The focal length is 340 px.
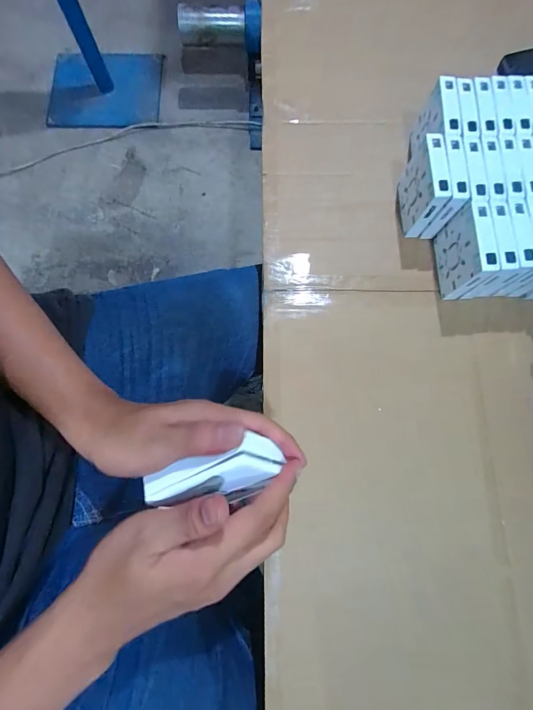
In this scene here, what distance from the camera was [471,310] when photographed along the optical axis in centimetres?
45.1

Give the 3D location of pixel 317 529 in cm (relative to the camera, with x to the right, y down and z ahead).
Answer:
(6.1, 20.7, 40.3)

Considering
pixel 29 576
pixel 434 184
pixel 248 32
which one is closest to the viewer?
pixel 29 576

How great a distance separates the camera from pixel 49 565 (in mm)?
291

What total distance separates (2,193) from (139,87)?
72.5 cm

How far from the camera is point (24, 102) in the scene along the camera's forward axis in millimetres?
1402

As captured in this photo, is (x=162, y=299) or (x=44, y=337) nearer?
(x=44, y=337)

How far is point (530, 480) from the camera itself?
375 millimetres

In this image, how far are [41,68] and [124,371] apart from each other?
1.905 metres

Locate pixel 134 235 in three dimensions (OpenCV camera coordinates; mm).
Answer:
(-494, -448, 1278)

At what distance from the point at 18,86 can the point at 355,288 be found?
5.905 ft

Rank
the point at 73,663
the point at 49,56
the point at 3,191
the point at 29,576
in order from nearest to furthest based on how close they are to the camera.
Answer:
the point at 73,663 → the point at 29,576 → the point at 3,191 → the point at 49,56

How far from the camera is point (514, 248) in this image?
37.1cm

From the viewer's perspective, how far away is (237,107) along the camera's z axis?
151.8 centimetres

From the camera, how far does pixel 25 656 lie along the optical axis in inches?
8.31

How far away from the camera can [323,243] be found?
0.475 metres

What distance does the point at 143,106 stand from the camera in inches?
58.02

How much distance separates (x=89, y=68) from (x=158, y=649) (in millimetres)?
1847

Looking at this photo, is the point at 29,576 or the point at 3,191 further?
the point at 3,191

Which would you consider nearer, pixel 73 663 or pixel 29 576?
pixel 73 663

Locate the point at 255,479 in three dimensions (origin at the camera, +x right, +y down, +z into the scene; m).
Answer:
(-0.008, 0.092, 0.252)

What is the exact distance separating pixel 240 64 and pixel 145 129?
450 millimetres

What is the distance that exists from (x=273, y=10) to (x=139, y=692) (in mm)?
945
